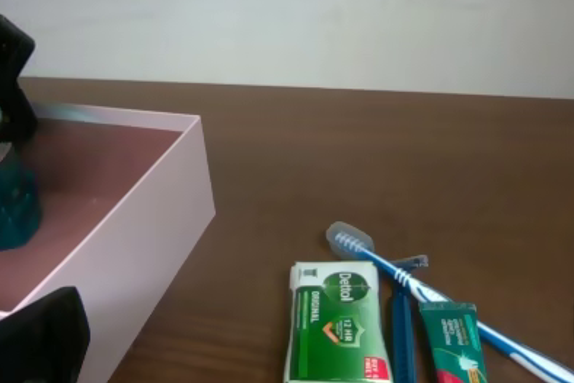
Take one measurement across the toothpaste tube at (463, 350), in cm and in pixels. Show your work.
Real size ≈ 2.7 cm
Edge pixels: (433, 356), (481, 348)
Size in pixels = √((481 - 433)² + (356 - 348)²) = 49 px
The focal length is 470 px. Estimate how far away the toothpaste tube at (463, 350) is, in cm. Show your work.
Depth = focal length · real size / size in pixels = 470 · 2.7 / 49 = 25.9 cm
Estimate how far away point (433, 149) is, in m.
0.493
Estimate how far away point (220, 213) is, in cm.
40.3
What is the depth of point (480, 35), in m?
0.577
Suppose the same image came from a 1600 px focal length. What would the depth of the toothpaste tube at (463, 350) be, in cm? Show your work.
Depth = focal length · real size / size in pixels = 1600 · 2.7 / 49 = 88.2 cm
